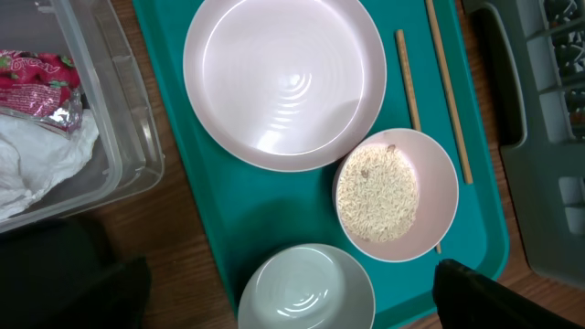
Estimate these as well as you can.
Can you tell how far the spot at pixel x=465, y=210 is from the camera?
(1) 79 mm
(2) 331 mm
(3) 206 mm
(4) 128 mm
(2)
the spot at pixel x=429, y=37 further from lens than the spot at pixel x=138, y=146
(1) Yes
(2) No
(1)
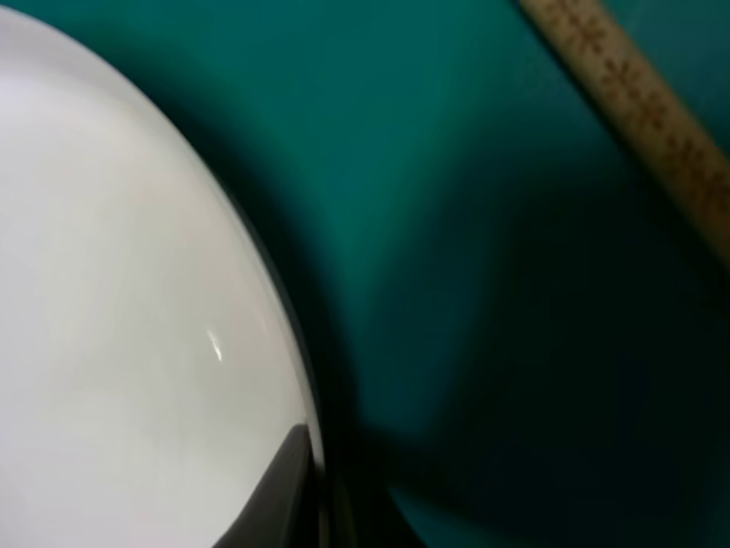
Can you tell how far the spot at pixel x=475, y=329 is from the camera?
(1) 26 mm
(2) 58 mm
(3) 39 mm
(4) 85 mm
(4)
